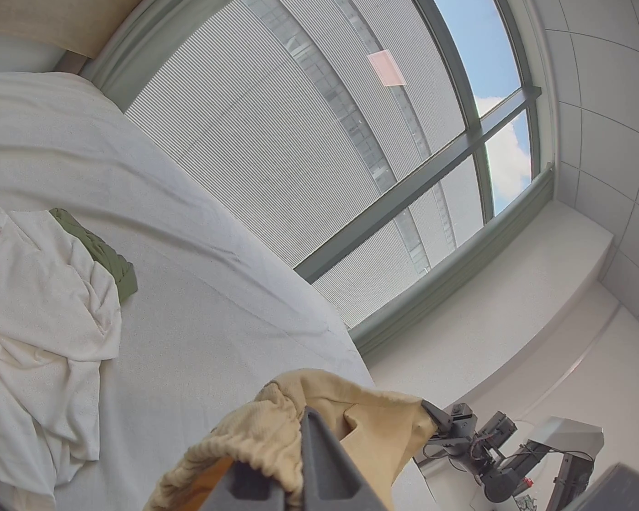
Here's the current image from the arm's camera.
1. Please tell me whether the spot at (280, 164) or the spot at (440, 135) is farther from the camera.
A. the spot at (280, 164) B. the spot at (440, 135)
B.
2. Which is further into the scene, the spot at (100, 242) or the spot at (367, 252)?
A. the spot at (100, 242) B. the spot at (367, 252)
B.
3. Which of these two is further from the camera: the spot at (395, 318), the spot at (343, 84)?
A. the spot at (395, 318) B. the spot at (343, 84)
A.
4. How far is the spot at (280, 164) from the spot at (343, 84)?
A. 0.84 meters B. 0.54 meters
B.
